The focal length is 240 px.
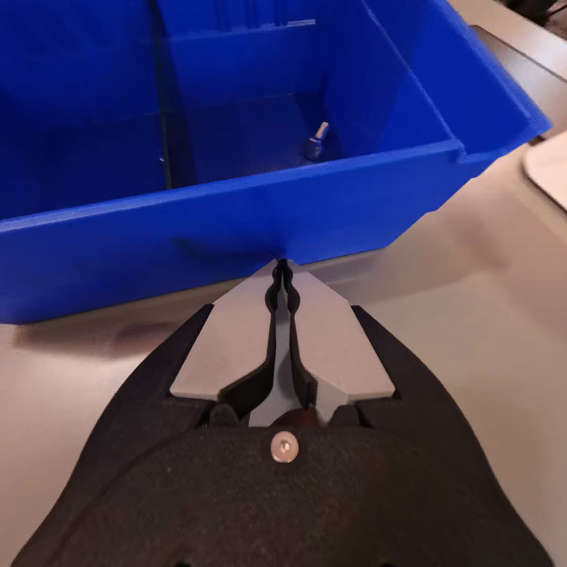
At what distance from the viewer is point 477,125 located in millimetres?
104

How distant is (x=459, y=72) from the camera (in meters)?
0.109

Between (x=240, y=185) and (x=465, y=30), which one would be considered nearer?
(x=240, y=185)

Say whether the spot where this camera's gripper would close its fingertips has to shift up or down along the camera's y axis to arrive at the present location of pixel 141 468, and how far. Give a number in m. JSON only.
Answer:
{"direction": "down", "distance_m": 0.051}

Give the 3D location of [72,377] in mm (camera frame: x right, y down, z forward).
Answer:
(-132, 58, 148)

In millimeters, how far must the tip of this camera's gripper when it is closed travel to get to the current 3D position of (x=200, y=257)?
53

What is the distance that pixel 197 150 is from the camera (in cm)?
21.2

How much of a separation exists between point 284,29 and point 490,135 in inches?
7.50

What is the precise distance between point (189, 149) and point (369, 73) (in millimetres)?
148

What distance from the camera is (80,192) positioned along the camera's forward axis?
7.59 inches

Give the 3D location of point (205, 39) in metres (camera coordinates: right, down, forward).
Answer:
(-0.062, -0.193, 0.188)

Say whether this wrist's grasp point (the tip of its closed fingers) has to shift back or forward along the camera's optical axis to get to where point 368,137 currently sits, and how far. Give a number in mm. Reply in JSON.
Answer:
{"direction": "forward", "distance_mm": 22}

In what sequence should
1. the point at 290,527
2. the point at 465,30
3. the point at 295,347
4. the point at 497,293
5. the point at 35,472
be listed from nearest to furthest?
1. the point at 290,527
2. the point at 295,347
3. the point at 465,30
4. the point at 35,472
5. the point at 497,293

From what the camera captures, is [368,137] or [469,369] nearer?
[469,369]

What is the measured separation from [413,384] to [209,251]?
9.7 cm

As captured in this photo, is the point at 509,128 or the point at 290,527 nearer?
the point at 290,527

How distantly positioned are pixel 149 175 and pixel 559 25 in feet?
10.139

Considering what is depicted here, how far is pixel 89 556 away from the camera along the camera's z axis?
0.121 ft

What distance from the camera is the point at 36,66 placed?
174 millimetres

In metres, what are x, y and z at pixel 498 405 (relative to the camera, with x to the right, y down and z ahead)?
(0.131, 0.074, 0.144)

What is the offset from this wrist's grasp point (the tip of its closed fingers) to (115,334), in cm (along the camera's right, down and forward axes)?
(-11.1, 4.8, 0.5)

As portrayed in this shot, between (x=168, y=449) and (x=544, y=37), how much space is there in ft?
1.730

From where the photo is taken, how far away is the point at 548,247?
184 mm

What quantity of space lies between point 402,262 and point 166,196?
0.536 feet

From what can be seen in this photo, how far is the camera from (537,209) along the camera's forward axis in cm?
19.7

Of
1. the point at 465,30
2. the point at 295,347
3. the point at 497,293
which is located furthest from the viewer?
the point at 497,293

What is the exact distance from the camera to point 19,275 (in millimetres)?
98
